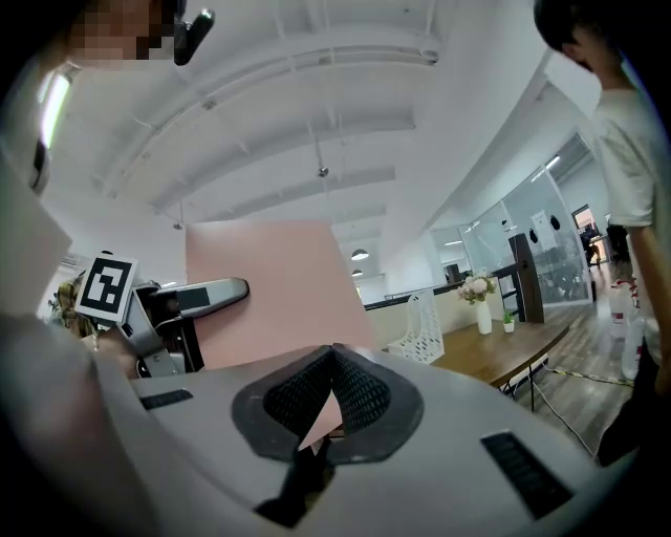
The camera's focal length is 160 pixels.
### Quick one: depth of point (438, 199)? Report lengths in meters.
About 2.11 m from the camera.

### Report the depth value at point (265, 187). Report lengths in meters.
Close to 3.01 m.

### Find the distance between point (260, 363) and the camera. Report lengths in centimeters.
I'd estimate 8 cm.

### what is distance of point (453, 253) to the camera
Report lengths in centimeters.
It's roughly 372 cm from the lens.

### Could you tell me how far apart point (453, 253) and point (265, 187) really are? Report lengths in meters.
4.94 m

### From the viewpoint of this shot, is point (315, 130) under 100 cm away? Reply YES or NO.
NO

